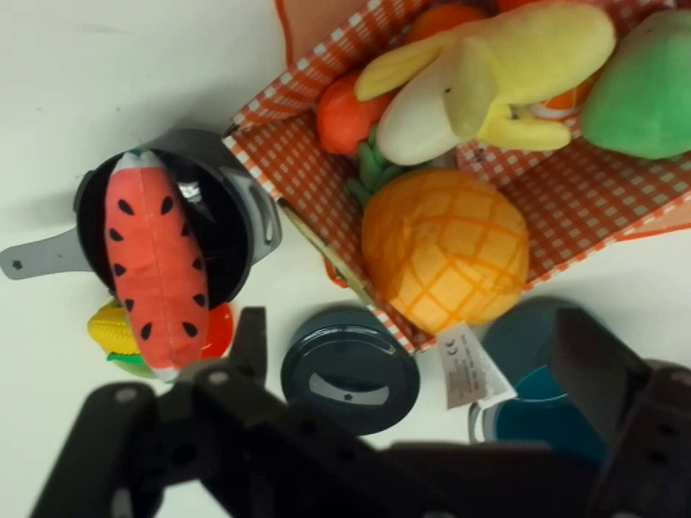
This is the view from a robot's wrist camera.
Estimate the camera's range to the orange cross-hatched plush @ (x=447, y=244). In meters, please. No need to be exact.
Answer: Somewhere near 0.26 meters.
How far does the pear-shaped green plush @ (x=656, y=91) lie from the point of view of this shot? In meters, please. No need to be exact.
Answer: The depth is 0.26 meters.
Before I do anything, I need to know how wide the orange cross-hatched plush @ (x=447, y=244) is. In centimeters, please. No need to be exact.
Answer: It measures about 9 centimeters.
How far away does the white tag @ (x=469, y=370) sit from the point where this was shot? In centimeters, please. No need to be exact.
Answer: Roughly 26 centimeters from the viewpoint.
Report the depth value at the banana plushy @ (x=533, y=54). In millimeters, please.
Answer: Roughly 250 millimeters from the viewpoint.
